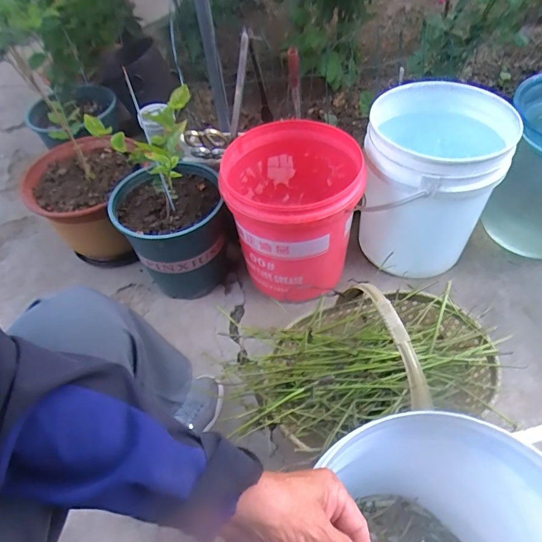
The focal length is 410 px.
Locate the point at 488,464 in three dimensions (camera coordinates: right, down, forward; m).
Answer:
(0.269, 0.240, 0.508)

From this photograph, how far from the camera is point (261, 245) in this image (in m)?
0.89

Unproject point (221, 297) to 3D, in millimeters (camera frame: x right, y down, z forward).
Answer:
(-130, 68, 1067)

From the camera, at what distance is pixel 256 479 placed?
32.3cm

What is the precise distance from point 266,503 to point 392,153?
2.332ft

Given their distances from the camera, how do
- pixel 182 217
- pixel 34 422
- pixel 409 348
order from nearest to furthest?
1. pixel 34 422
2. pixel 409 348
3. pixel 182 217

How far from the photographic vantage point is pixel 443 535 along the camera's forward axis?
0.68 metres

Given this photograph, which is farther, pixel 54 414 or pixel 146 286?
pixel 146 286

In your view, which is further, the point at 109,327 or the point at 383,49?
the point at 383,49

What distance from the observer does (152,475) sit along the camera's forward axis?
0.999ft

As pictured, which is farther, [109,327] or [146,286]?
[146,286]

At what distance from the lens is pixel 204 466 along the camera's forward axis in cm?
32.2

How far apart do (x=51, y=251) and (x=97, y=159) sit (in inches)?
12.68

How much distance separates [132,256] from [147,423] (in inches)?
34.49

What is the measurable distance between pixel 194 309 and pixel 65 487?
73.7 centimetres

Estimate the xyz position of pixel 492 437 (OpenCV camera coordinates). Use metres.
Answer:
(0.253, 0.190, 0.468)

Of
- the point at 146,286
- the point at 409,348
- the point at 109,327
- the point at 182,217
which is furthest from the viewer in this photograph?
the point at 146,286

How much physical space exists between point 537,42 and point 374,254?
110.3 centimetres

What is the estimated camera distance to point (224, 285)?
1079 mm

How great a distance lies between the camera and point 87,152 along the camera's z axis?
3.799 feet

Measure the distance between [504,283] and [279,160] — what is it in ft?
2.19

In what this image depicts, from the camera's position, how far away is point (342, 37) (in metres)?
1.30

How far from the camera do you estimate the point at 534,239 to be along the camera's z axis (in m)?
1.03
